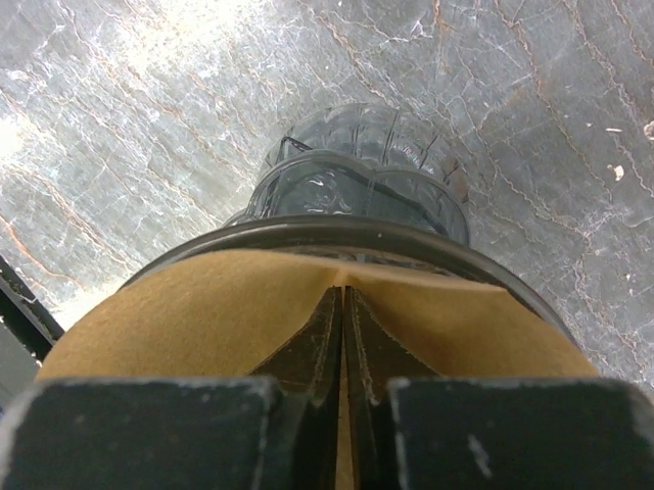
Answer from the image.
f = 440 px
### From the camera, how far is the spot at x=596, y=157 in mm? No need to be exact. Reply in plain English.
Along the camera's viewing axis, the spot at x=596, y=157 is 223 mm out.

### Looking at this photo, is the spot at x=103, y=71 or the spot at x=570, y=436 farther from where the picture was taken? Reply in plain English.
Looking at the spot at x=103, y=71 and the spot at x=570, y=436, the one further back is the spot at x=103, y=71.

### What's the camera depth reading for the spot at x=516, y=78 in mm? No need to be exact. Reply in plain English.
From where the picture was taken, the spot at x=516, y=78 is about 213 mm away.

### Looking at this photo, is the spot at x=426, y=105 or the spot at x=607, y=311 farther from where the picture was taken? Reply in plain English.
Of the pair the spot at x=426, y=105 and the spot at x=607, y=311, the one farther out is the spot at x=607, y=311.

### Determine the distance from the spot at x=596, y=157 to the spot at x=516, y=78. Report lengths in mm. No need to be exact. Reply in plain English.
The distance from the spot at x=596, y=157 to the spot at x=516, y=78 is 61 mm.

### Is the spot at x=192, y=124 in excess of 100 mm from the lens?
Yes

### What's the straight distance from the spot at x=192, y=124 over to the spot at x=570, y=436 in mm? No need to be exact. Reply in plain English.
Straight-line distance, the spot at x=192, y=124 to the spot at x=570, y=436: 240 mm.

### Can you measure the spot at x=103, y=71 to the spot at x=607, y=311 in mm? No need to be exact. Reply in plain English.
In the real scene, the spot at x=103, y=71 and the spot at x=607, y=311 are separated by 315 mm, point to point.

